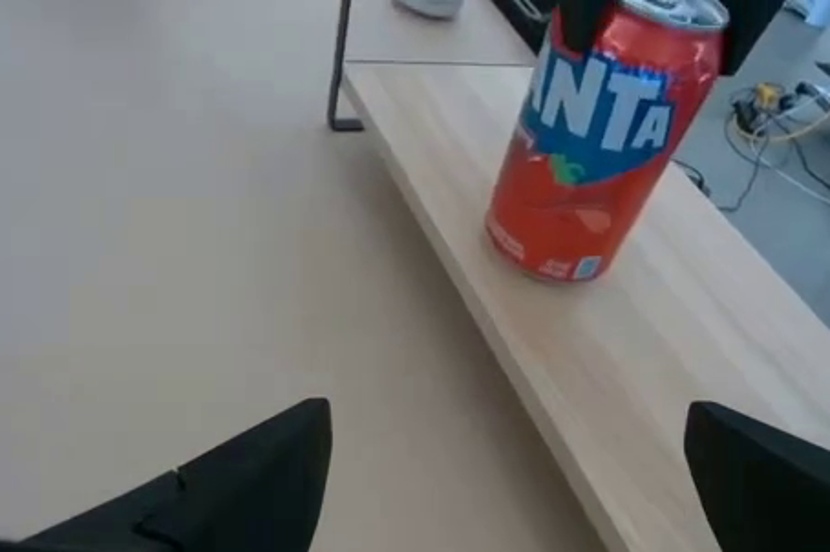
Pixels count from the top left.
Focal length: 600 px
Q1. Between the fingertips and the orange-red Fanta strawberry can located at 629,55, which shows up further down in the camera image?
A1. In the camera image, the fingertips appear further down.

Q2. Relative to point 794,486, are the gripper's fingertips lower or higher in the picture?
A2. The gripper's fingertips are higher in the picture.

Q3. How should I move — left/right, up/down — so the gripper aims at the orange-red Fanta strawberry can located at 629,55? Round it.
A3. 5 centimetres to the right and 7 centimetres up, roughly.

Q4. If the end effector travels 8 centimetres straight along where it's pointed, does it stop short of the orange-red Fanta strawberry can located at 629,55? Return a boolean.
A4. True

